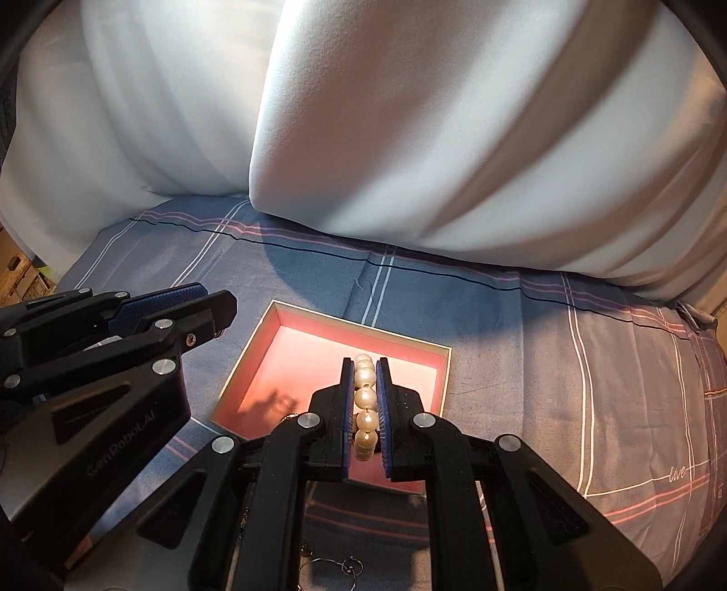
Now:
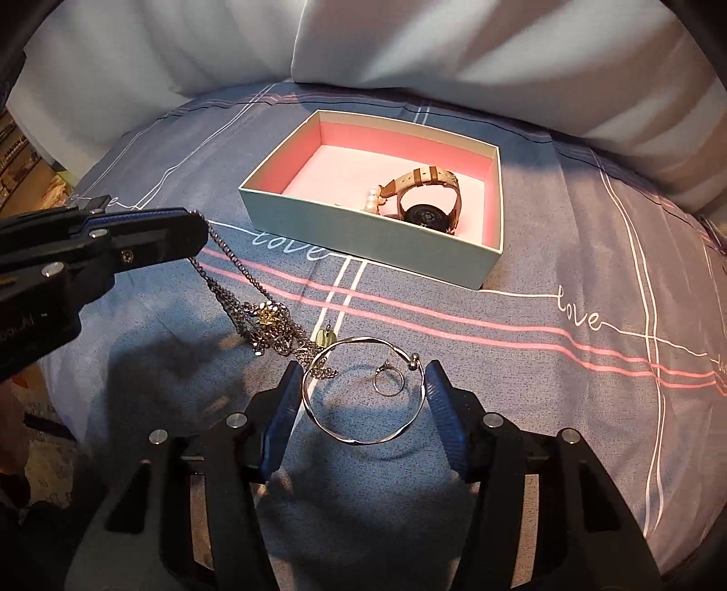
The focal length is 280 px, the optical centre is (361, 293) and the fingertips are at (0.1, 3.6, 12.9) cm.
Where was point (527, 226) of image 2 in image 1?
[471, 421]
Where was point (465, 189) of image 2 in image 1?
[417, 384]
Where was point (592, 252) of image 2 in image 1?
[535, 430]
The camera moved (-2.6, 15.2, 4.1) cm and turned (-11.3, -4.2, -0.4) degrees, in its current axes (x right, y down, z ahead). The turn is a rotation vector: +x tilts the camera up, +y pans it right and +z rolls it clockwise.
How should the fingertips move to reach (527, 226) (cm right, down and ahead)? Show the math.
Match in image 1: (471, 421)
Lens distortion: too large to triangulate
Estimated depth ≈ 23.6 cm
Right of the camera ≈ 16.4 cm
Down from the camera ≈ -6.6 cm
Offset = (right, down, depth) − fingertips = (16.4, -6.6, 23.6) − (0.1, 3.6, 12.9) = (16.3, -10.2, 10.7) cm
Is that point where the fingertips would close? no
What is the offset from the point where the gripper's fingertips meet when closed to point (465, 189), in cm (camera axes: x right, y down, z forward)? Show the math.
Match in image 1: (417, 384)
Lens distortion: too large to triangulate
Estimated depth ≈ 26.6 cm
Right of the camera ≈ 10.9 cm
Down from the camera ≈ -11.0 cm
Offset = (right, down, depth) − fingertips = (10.9, -11.0, 26.6) − (0.1, 3.6, 12.9) = (10.8, -14.6, 13.7) cm
Is that point where the fingertips would close? no
